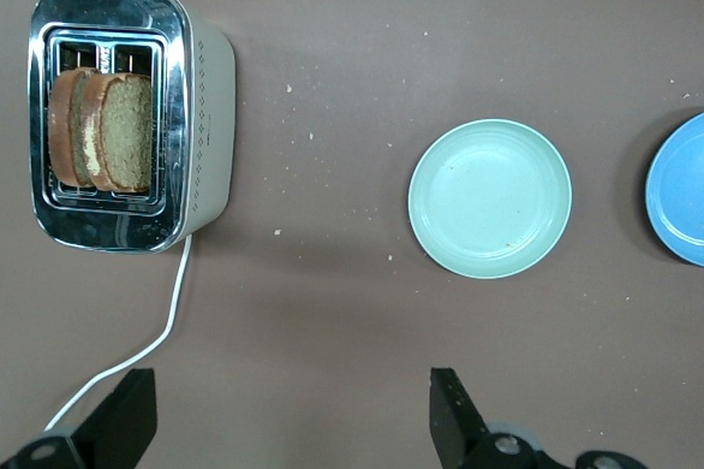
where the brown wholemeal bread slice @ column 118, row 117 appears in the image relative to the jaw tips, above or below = above
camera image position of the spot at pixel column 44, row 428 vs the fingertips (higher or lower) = lower
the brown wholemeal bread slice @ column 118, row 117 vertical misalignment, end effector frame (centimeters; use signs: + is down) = -11.3
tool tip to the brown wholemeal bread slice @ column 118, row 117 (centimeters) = 31.8
